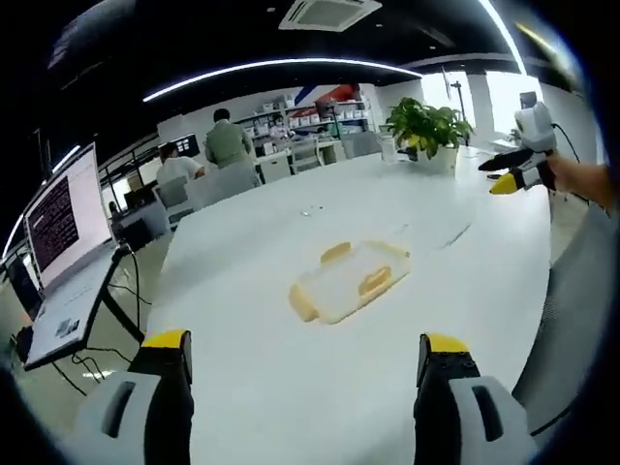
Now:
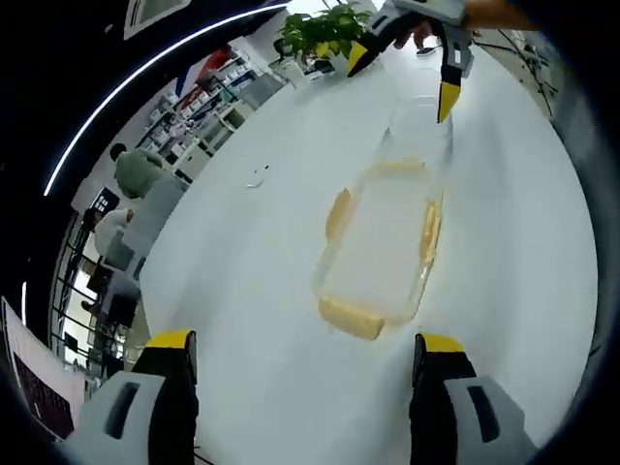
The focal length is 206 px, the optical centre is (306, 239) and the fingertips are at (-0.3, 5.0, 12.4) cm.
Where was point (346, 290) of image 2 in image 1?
[310, 291]
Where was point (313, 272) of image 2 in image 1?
[300, 275]
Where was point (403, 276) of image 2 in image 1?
[341, 298]
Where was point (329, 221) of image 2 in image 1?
[326, 254]
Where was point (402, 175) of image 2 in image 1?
[390, 253]
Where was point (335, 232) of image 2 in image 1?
[327, 261]
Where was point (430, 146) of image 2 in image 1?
[424, 247]
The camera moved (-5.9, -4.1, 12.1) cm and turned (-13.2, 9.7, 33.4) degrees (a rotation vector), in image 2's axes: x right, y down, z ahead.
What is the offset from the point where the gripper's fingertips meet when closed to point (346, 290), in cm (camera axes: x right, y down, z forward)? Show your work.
In image 1: (310, 291)
Lens distortion: small
With the camera's turn undone = (310, 291) rotated by (13.2, -9.7, -33.4) degrees = (291, 244)
Shift in x = 291 − 346 = -55 px
Pixels from centre = 291 − 306 = -15 px
Depth = (focal length × move right − pixels from centre × move ahead) ÷ shift = (206 × (-5.9) − (-15) × 12.1) ÷ (-55) = (-1215.4 − (-181.5)) ÷ (-55) = -1033.9 ÷ (-55) = 18.8 cm
Right of the camera ≈ 3.8 cm
Down from the camera ≈ 4.8 cm
From the fingertips = (right, down, depth) − fingertips = (3.8, 4.8, 18.8) − (-0.3, 5.0, 12.4) = (4.1, -0.2, 6.4) cm
If I closed now, would that point be between the fingertips? no
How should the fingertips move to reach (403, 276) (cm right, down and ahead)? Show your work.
In image 1: (341, 298)
Lens distortion: small
With the camera's turn undone = (341, 298) rotated by (13.2, -9.7, -33.4) degrees = (319, 233)
Shift in x = 319 − 403 = -84 px
Pixels from centre = 319 − 306 = 13 px
Depth = (focal length × move right − pixels from centre × move ahead) ÷ shift = (206 × (-5.9) − 13 × 12.1) ÷ (-84) = (-1215.4 − 157.3) ÷ (-84) = -1372.7 ÷ (-84) = 16.3 cm
Right of the camera ≈ 8.4 cm
Down from the camera ≈ 3.2 cm
From the fingertips = (right, down, depth) − fingertips = (8.4, 3.2, 16.3) − (-0.3, 5.0, 12.4) = (8.7, -1.8, 3.9) cm
If I closed now, would that point be between the fingertips? no
